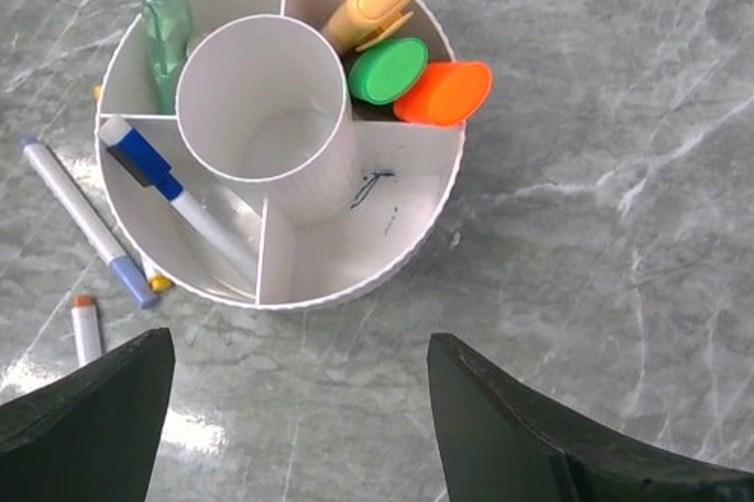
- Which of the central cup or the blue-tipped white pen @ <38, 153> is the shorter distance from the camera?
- The central cup
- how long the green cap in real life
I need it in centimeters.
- About 2.7 centimeters
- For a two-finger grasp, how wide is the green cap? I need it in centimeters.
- About 1.9 centimeters
